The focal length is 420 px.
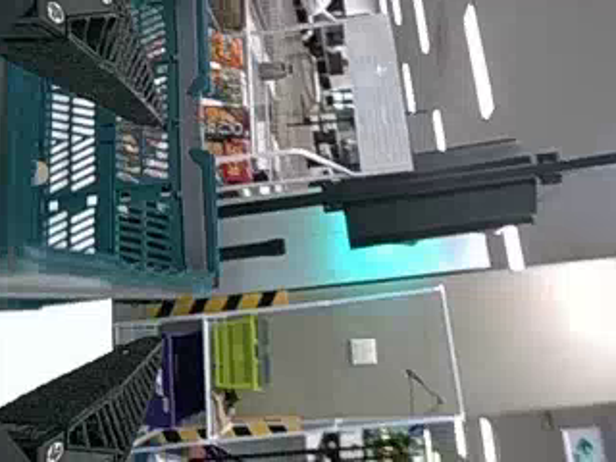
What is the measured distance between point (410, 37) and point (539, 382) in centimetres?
614.0

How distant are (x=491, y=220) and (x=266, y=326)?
3.894 feet

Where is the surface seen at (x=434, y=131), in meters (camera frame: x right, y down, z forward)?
(2.049, -1.611, 6.676)

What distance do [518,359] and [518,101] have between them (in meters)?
2.437

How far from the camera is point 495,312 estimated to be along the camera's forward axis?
206.4 cm

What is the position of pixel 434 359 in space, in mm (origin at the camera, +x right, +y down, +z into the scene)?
(634, 643, 2069)

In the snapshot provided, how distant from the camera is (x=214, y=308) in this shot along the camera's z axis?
2279mm

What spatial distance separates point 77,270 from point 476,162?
150.8cm

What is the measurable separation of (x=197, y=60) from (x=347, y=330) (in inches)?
71.07

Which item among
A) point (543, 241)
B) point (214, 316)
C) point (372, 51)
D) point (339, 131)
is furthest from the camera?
point (339, 131)

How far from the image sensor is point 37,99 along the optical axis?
0.255 metres

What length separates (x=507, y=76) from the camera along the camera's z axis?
368.8 cm

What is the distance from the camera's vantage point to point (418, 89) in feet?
22.090

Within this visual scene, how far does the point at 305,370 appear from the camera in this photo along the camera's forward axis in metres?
2.161

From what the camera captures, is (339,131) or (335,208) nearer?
(335,208)

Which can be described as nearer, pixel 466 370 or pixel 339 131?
pixel 466 370

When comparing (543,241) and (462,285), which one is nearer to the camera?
(462,285)

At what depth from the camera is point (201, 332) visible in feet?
6.672

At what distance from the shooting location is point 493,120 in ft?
13.492

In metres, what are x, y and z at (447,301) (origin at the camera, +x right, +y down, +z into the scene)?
(0.719, 0.362, 2.116)

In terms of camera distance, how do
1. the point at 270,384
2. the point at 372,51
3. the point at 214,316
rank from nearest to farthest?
the point at 372,51 → the point at 214,316 → the point at 270,384

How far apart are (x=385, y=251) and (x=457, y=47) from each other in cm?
412.7

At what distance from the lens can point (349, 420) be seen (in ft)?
6.652
